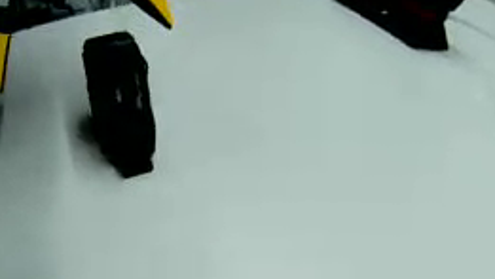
How wide is the tape measure, for grasping purposes?
4.8 cm.
